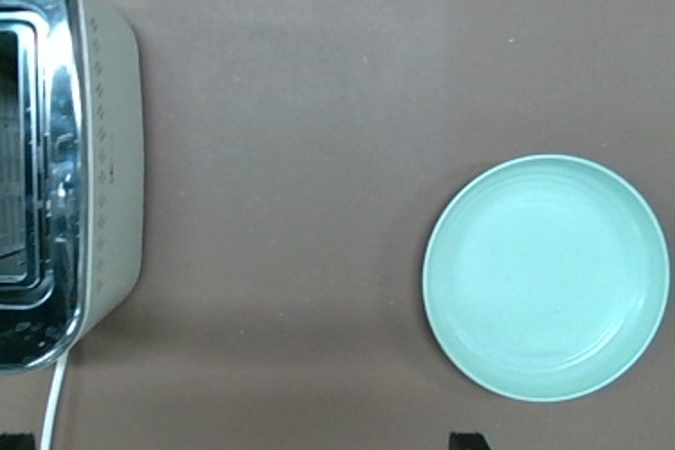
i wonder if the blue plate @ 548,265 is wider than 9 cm yes
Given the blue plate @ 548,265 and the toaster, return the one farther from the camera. The blue plate, it's more distant.
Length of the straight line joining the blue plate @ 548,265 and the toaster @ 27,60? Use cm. Around 42.6 cm, point to point.
